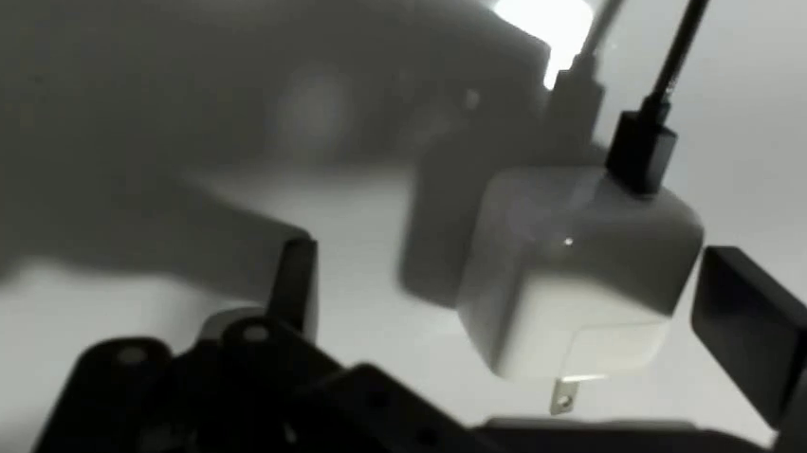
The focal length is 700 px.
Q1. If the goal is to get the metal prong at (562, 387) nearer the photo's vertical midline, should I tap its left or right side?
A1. right

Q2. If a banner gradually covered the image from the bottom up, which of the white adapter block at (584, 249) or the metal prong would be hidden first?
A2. the metal prong

